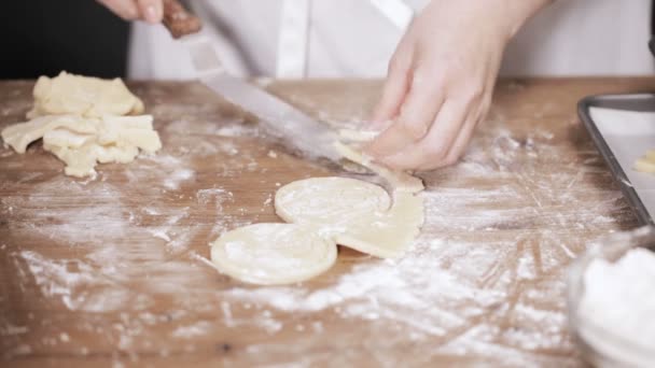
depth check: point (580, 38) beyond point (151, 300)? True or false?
true
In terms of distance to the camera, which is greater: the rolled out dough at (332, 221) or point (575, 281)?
rolled out dough at (332, 221)
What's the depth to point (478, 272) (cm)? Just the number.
77.5
